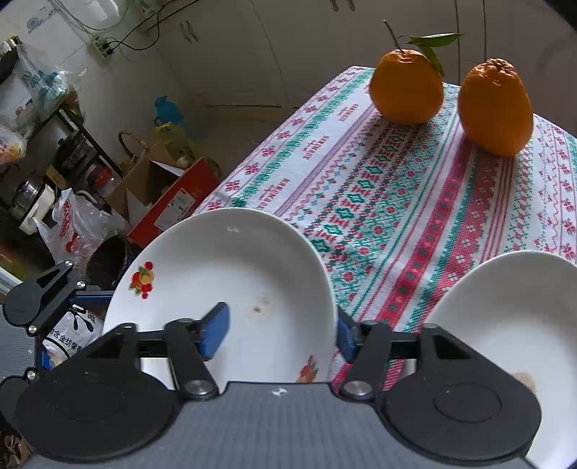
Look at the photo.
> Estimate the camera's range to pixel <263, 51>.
93.9 cm
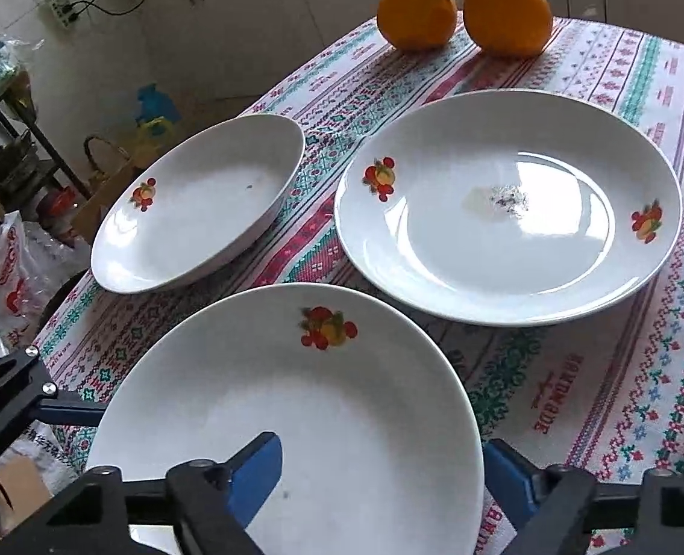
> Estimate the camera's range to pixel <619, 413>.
15.2 cm
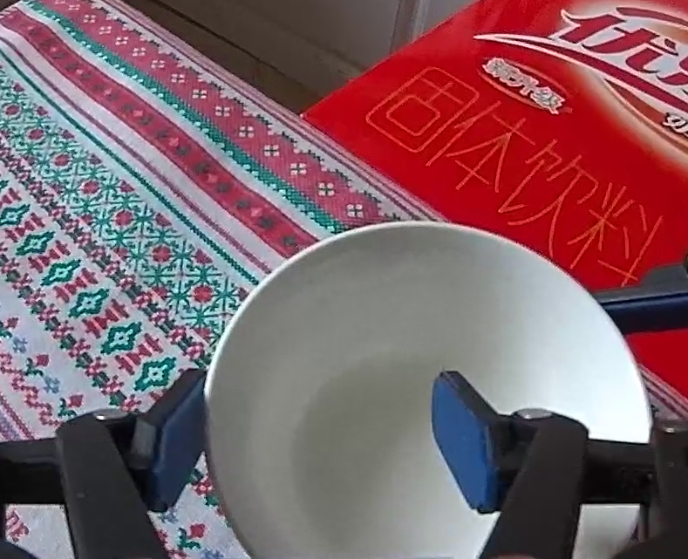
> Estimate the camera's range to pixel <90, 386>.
19.6 cm
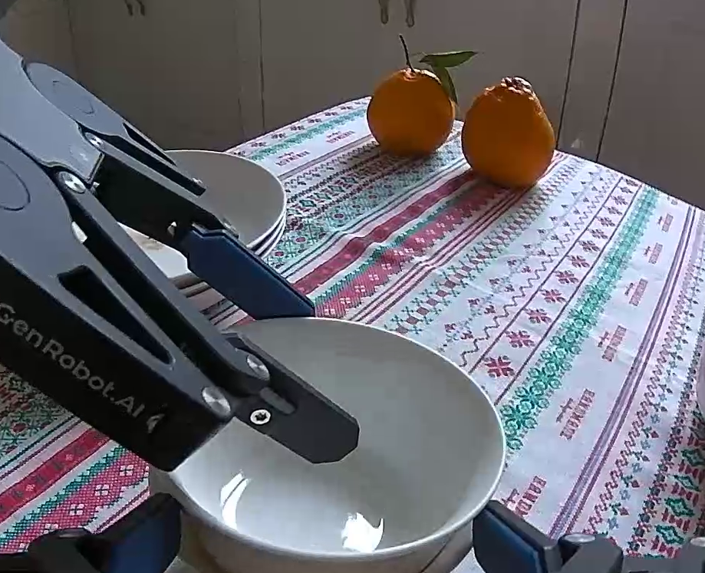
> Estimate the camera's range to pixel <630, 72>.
92.1 cm
